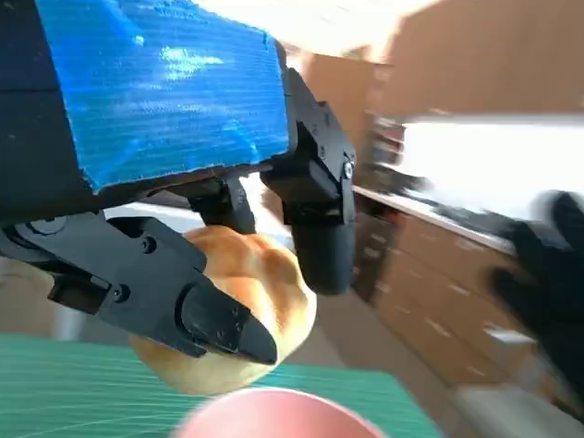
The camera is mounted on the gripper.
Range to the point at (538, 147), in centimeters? Estimated at 204.2 cm.
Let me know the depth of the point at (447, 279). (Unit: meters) It's 2.134 m away.
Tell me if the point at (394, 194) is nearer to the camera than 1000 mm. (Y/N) N.
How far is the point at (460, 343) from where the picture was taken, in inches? It's roughly 76.6 in from the lens.
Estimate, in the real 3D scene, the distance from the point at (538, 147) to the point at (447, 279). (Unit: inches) My estimate is 35.6 in.
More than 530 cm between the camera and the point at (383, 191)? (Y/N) N.
